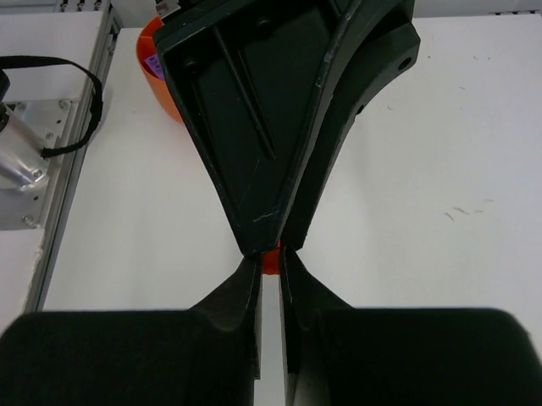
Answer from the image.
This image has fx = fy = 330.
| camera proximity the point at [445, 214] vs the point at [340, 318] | the point at [340, 318] |
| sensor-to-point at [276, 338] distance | 34.2 cm |
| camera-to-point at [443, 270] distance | 36.7 cm |
